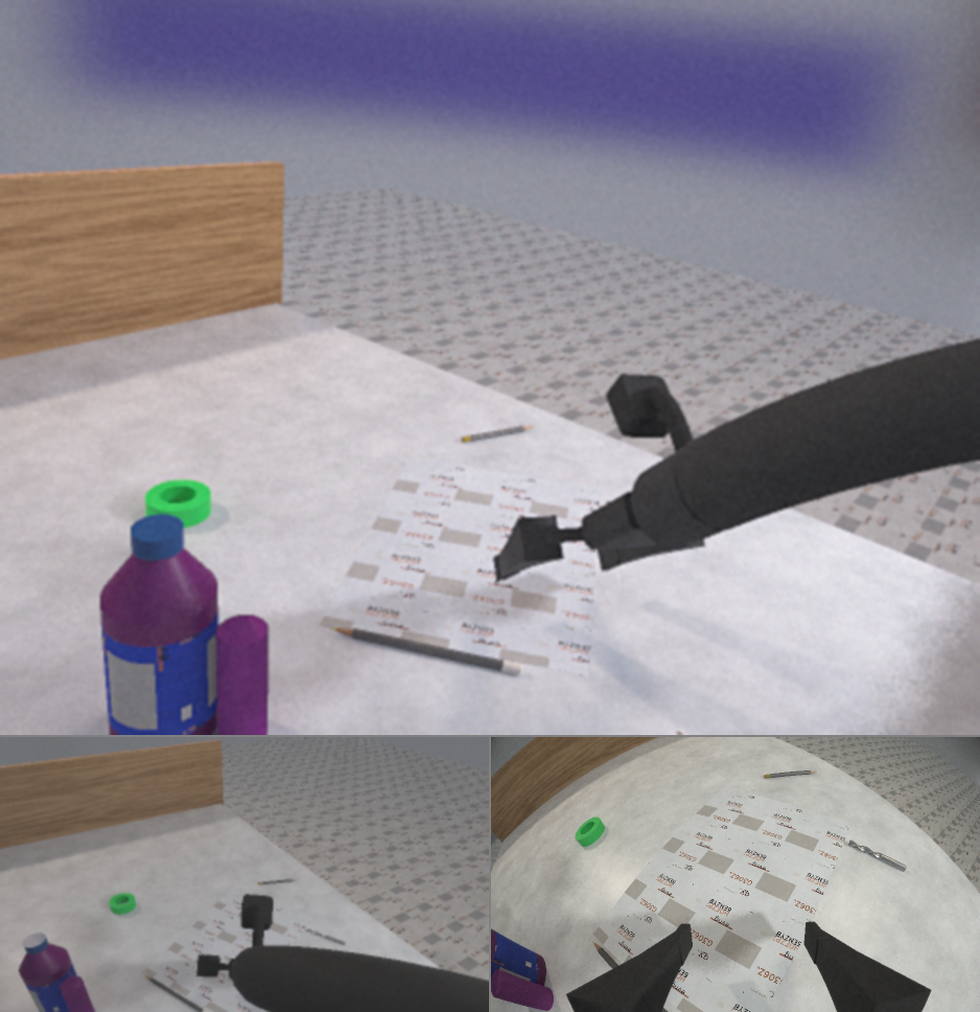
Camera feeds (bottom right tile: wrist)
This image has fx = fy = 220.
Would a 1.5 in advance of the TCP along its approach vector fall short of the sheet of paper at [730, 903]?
Yes.
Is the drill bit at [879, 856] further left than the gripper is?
No.
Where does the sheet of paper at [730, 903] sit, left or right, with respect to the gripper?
left
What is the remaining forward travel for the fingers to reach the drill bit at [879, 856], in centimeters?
8.5
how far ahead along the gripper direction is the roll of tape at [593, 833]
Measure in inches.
6.2
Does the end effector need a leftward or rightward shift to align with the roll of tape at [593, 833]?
left
